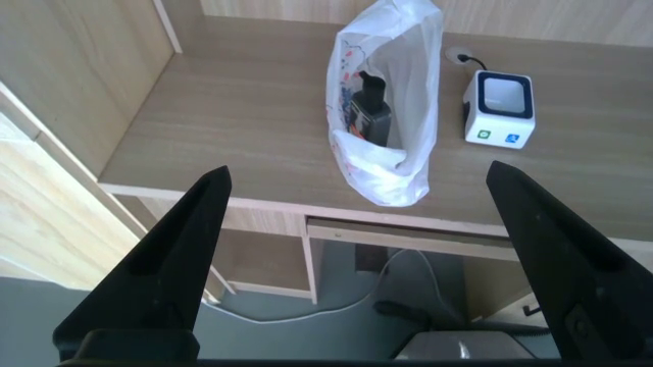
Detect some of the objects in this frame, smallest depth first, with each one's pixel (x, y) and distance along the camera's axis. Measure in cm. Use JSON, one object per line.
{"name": "black bottle", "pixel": [370, 115], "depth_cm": 47.4}
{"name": "white plastic bag", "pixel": [398, 41], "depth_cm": 62.5}

